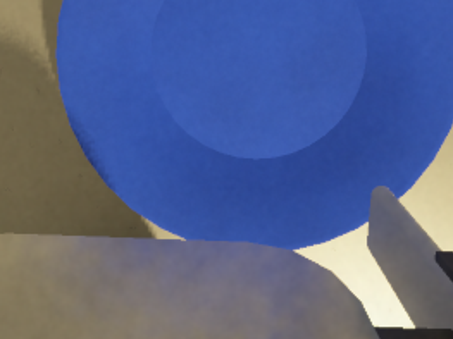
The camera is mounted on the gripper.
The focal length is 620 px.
Question: What horizontal-and-vertical displacement aligns the gripper with the plate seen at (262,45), in cm?
Answer: That's 3.5 cm right and 3.2 cm up.

Question: Report the distance the plate lies ahead of the fingertips along the gripper's heading. (in cm)
Answer: Around 9.5 cm to go.

